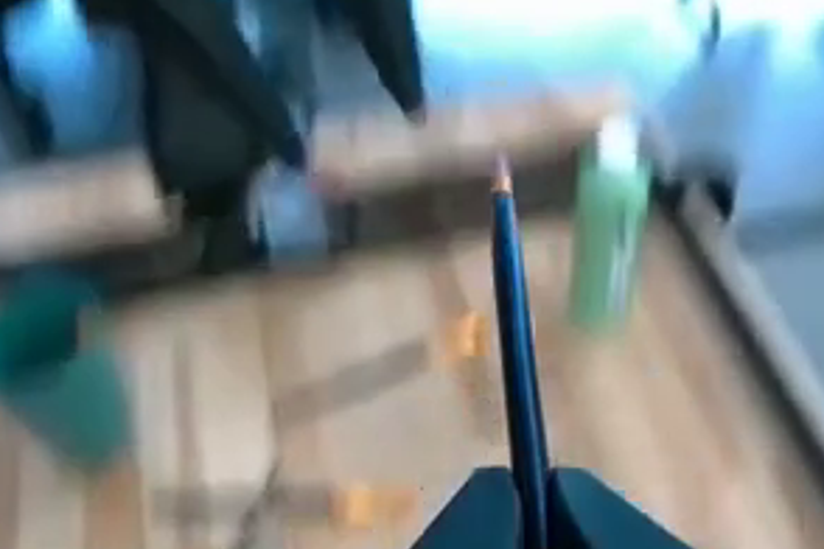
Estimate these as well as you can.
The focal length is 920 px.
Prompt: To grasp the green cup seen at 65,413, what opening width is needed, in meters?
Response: 0.073 meters.

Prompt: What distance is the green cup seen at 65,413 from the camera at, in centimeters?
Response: 59.6 centimeters.

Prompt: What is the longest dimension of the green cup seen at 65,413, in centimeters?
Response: 13.1 centimeters.

